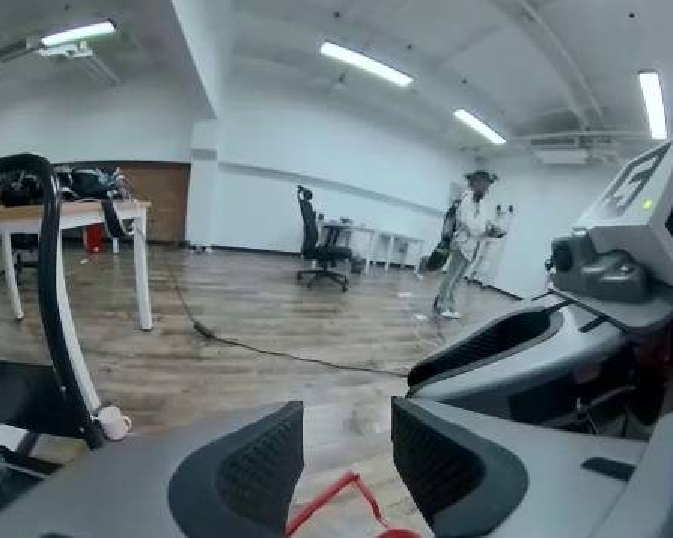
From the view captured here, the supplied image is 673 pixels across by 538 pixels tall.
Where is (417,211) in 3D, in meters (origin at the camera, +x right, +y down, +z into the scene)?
(1.785, -1.287, 4.868)

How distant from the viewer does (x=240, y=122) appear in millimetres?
3372

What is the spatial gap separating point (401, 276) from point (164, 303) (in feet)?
11.751

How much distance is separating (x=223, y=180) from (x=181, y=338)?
3.235 meters

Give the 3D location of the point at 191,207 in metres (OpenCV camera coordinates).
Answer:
(-2.374, -1.044, 3.427)

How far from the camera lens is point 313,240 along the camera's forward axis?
109.17 inches

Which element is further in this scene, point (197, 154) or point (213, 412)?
point (197, 154)

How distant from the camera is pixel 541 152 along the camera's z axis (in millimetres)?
3136

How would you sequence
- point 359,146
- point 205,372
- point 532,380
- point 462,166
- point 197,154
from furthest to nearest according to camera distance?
point 462,166 > point 359,146 > point 197,154 > point 205,372 > point 532,380

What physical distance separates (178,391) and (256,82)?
175.52 inches

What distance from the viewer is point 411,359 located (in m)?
1.381

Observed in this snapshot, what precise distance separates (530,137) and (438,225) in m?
2.688

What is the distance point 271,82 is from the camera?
3.311 metres

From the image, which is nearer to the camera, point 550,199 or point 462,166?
point 550,199

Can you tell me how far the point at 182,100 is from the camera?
2965 millimetres

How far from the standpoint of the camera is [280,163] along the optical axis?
3.781 meters

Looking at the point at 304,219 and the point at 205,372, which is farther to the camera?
the point at 304,219

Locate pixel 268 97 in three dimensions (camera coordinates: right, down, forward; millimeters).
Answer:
(-1154, -2914, 3374)

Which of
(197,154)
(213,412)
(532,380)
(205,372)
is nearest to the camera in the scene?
(532,380)

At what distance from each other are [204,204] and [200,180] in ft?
1.298

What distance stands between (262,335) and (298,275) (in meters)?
1.506

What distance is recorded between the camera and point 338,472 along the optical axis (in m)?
0.592

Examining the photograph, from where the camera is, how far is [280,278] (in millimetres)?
2761
